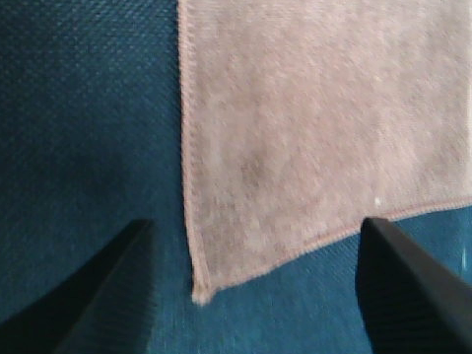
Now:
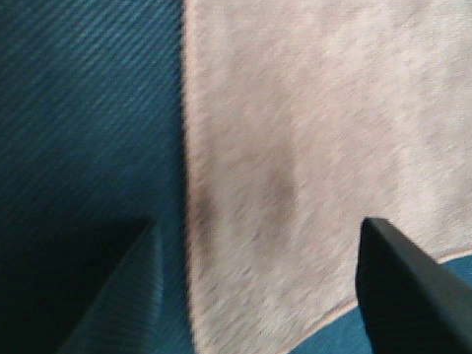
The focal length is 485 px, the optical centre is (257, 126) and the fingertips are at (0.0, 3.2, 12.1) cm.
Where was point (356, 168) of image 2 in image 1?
[336, 119]
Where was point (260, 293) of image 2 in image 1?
[246, 214]
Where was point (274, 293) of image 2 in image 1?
[259, 217]
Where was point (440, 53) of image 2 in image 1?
[420, 22]
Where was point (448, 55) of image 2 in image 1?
[428, 24]
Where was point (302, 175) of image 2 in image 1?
[285, 119]
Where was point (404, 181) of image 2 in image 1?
[384, 136]
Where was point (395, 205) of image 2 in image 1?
[375, 156]
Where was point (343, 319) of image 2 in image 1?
[324, 251]
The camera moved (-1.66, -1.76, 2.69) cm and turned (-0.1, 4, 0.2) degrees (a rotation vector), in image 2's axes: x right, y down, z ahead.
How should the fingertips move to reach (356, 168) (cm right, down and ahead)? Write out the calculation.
In image 1: (336, 119)
Lens distortion: small
With the camera's turn undone = (336, 119) rotated by (0.1, -4, -0.2) degrees = (302, 118)
Shift in x = 302 − 356 = -54 px
Pixels from centre = 302 − 257 = 45 px
Depth = (focal length × move right − pixels from centre × move ahead) ÷ shift = (485 × (-1.66) − 45 × 2.69) ÷ (-54) = (-805.1 − 121.05) ÷ (-54) = -926.15 ÷ (-54) = 17.2 cm
Right of the camera = (x − centre x) × depth ÷ focal length = (356 − 257) × 17.2 ÷ 485 = 3.5 cm
Down from the camera = (y − centre y) × depth ÷ focal length = (168 − 126) × 17.2 ÷ 485 = 1.5 cm
From the fingertips = (right, down, depth) − fingertips = (3.5, 1.5, 17.2) − (0.0, 3.2, 12.1) = (3.5, -1.7, 5.1) cm
Is that point where the fingertips would close? no
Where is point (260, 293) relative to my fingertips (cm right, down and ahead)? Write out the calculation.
In image 1: (246, 214)
Lens distortion: small
With the camera's turn undone = (246, 214) rotated by (0.1, -4, -0.2) degrees = (212, 214)
Shift in y = 214 − 293 = -79 px
Pixels from centre = 214 − 126 = 88 px
Depth = (focal length × move down − pixels from centre × move ahead) ÷ shift = (485 × (-1.76) − 88 × 2.69) ÷ (-79) = (-853.6 − 236.72) ÷ (-79) = -1090.32 ÷ (-79) = 13.8 cm
Right of the camera = (x − centre x) × depth ÷ focal length = (260 − 257) × 13.8 ÷ 485 = 0.1 cm
Down from the camera = (y − centre y) × depth ÷ focal length = (293 − 126) × 13.8 ÷ 485 = 4.8 cm
From the fingertips = (right, down, depth) − fingertips = (0.1, 4.8, 13.8) − (0.0, 3.2, 12.1) = (0.1, 1.6, 1.7) cm
Is that point where the fingertips would close? no
